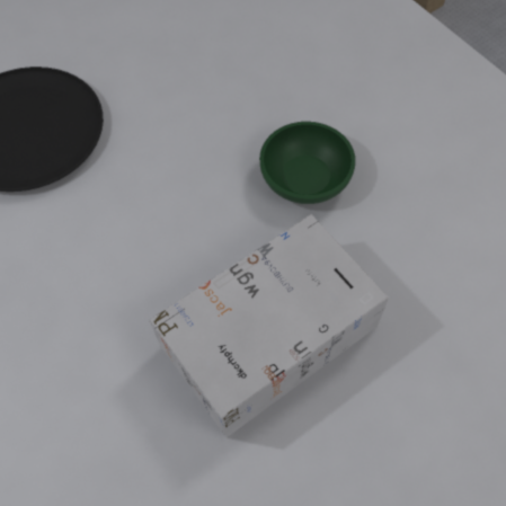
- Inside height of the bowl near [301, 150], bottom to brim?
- 0.023 m.
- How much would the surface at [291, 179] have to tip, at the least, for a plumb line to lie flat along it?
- 89°.
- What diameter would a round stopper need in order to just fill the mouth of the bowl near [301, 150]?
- 0.075 m.
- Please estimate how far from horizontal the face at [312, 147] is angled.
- 36°.
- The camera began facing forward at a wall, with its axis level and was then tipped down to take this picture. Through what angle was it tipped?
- 60°.
